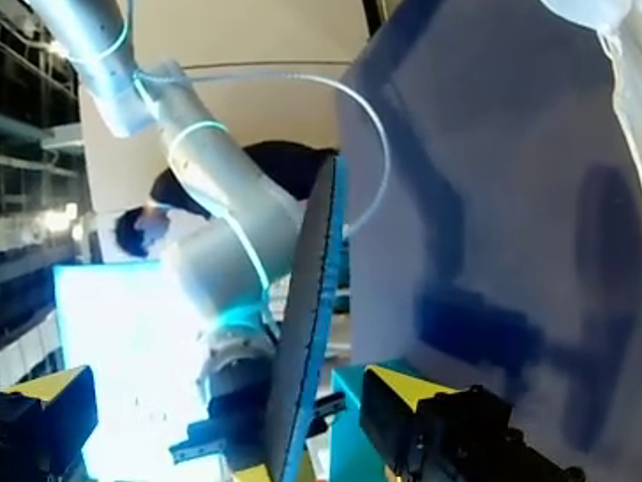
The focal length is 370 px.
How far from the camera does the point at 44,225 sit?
496.7 centimetres

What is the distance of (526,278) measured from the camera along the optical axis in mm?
383

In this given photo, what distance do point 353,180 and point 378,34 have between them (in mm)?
365

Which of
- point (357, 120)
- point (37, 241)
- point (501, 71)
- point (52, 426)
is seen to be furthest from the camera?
point (37, 241)

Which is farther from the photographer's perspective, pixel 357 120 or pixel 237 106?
pixel 237 106

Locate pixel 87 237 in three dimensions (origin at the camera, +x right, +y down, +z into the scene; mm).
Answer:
(-3996, -43, 5535)

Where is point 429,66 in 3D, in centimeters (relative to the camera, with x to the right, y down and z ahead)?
(18.1, -26.3, 52.0)

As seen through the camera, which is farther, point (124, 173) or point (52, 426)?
point (124, 173)

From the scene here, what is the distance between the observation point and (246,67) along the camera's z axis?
1.97 m

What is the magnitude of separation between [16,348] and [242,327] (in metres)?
5.96

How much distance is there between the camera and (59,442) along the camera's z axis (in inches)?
2.57

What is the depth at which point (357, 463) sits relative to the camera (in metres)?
0.72

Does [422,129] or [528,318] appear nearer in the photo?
[528,318]

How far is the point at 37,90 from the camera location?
14.686ft

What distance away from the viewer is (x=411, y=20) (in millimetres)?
530

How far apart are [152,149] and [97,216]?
0.53m

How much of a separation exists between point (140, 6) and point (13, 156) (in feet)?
14.04

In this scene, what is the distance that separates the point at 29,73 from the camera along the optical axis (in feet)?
13.78

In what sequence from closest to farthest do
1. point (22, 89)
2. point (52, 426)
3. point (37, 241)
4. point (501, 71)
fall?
1. point (52, 426)
2. point (501, 71)
3. point (22, 89)
4. point (37, 241)

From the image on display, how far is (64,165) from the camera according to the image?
551.2cm

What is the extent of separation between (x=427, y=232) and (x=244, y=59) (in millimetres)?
1804

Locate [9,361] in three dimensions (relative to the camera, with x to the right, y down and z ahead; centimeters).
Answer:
(-442.8, 187.7, 385.7)

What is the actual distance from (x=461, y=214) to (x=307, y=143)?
171.5 centimetres
